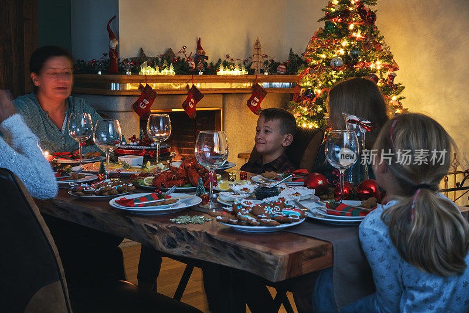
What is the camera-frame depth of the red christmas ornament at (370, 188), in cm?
131.9
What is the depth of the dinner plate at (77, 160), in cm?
205.1
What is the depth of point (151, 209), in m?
1.228
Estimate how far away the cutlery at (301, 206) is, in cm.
125.5
